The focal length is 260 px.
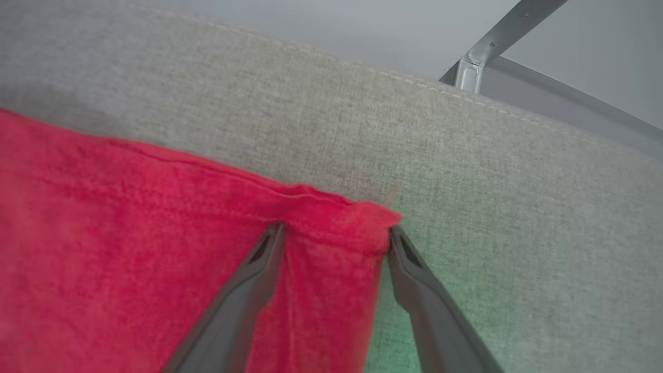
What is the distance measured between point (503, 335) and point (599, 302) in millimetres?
64

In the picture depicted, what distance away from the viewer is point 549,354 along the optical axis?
0.416 feet

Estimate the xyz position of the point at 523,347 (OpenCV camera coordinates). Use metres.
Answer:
(0.097, 0.082, 0.125)

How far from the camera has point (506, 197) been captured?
0.450ft

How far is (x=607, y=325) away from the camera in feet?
0.434

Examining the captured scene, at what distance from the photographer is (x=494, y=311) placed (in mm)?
126

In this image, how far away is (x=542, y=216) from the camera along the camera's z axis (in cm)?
13.8

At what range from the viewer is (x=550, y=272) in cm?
13.4

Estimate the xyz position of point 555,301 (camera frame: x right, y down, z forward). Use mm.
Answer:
(119, 61, 132)

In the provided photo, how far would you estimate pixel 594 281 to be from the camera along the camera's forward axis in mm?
136

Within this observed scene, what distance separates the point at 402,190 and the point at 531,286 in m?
0.085

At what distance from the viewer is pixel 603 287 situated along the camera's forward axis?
0.136 meters

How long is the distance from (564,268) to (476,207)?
2.40 inches

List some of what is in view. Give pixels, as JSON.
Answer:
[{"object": "grey metal bracket", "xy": [479, 62]}, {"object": "red hem", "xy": [357, 217]}]

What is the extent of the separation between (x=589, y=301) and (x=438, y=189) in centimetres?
10.6
